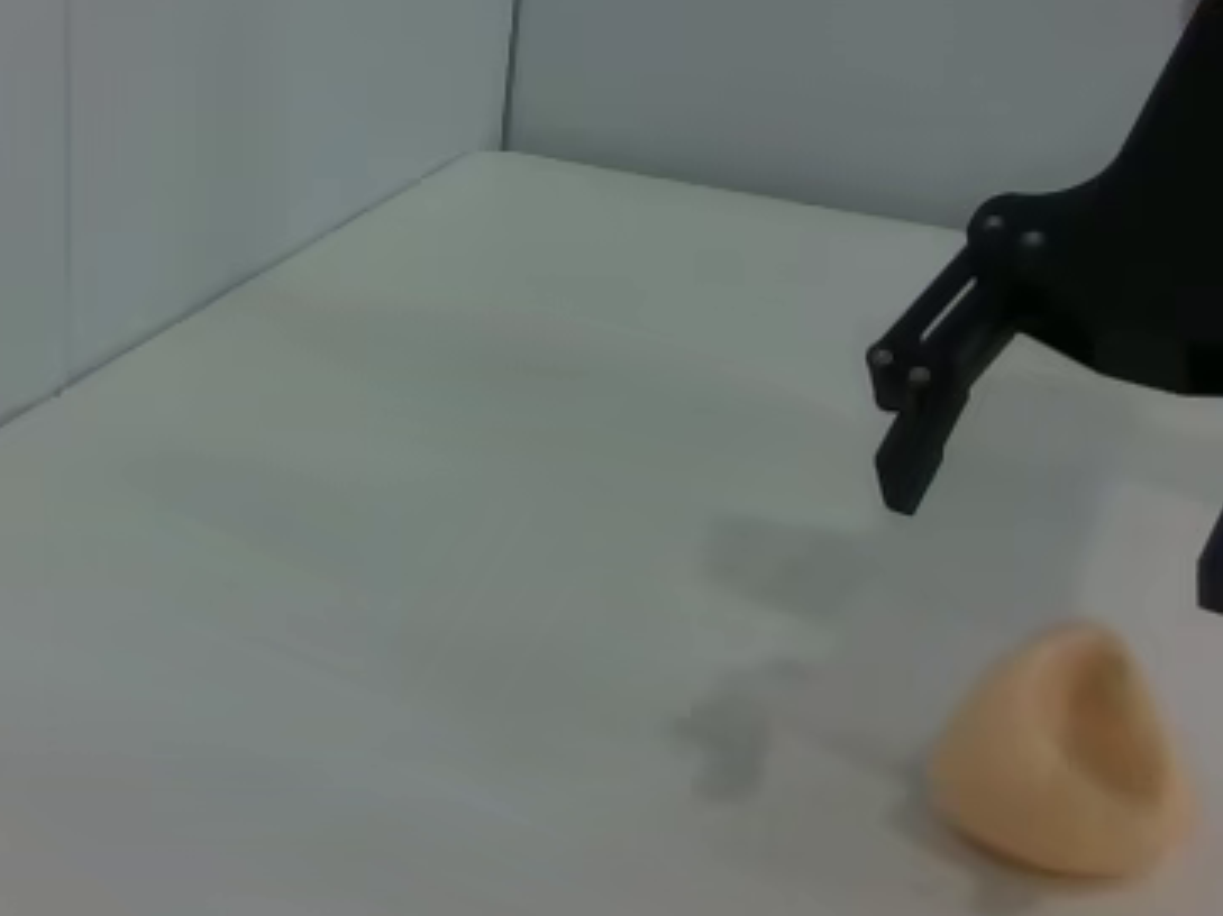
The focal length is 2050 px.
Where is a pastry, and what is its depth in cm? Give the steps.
Pixel: (1066, 756)
Endpoints: (937, 814), (1163, 727)
Span in pixels = sqrt((1163 - 937)^2 + (814 - 727)^2) = 242 px
Physical span ≈ 5.5 cm
Distance = focal length * physical span / span in pixels = 2050 * 5.5 / 242 = 46.6 cm
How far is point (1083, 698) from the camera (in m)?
0.474
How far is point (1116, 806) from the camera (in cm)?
46.4
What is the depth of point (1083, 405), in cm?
74.9
